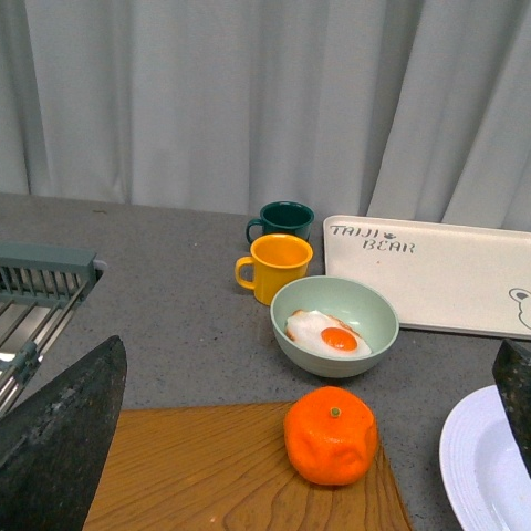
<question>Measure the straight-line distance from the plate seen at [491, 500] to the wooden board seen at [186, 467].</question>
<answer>Around 247 millimeters.</answer>
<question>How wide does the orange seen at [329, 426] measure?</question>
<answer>Around 72 millimeters.</answer>
